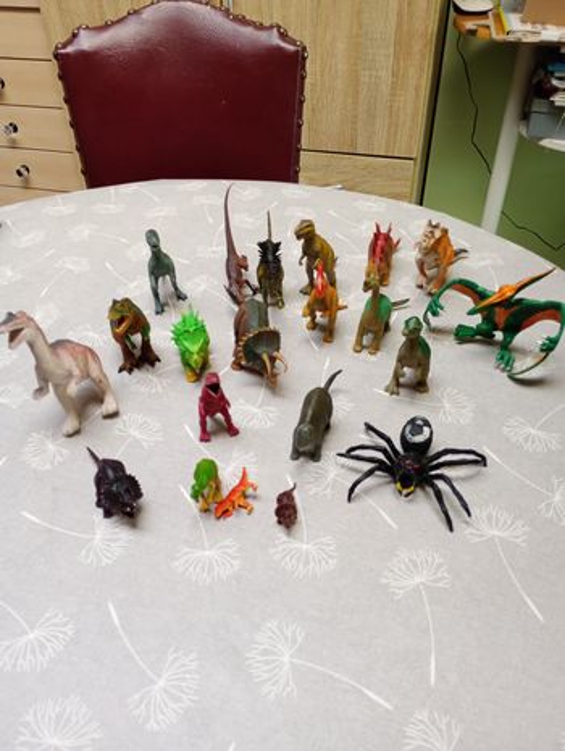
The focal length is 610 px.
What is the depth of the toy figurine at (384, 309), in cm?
79.4
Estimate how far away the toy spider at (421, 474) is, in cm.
54.2
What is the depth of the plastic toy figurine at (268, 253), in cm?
80.7
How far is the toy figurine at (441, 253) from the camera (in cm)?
79.1
